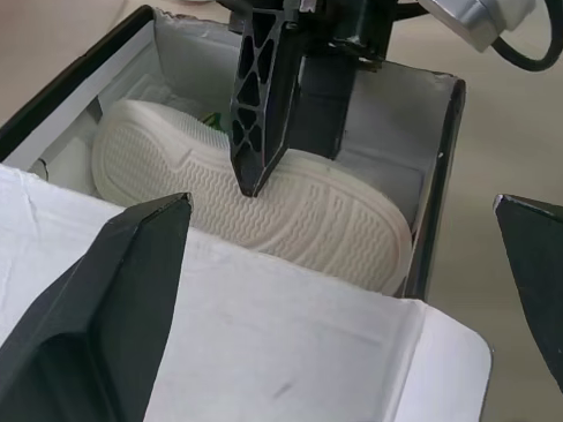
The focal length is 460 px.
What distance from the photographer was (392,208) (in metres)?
0.180

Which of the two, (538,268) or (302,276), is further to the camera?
(302,276)

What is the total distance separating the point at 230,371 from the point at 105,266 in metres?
0.079

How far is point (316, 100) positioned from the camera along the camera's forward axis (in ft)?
0.668

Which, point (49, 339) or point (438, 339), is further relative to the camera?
point (438, 339)

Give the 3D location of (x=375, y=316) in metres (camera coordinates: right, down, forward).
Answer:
(0.029, 0.032, 0.139)

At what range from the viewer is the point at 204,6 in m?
0.353

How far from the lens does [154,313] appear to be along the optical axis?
0.081 meters

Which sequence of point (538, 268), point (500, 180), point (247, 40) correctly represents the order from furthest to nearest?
point (500, 180), point (247, 40), point (538, 268)

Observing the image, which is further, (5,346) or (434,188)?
(434,188)

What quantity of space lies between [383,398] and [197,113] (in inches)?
7.29

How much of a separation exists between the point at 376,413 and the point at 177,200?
8.7 centimetres

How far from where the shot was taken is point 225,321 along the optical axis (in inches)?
5.52

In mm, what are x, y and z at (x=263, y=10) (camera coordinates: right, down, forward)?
(-7, -77, 170)

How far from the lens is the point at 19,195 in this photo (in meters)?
0.156

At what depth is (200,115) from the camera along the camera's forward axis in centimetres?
26.0

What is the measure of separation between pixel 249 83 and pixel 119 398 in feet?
0.441

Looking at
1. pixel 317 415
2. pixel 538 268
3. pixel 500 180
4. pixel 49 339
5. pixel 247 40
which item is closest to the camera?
pixel 49 339

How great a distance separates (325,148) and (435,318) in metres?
0.100

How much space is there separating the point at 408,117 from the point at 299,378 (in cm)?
14.7

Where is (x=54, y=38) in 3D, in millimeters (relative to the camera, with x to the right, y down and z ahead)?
(-158, -120, 317)

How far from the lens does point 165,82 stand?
25.8 centimetres

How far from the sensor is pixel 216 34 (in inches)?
9.01
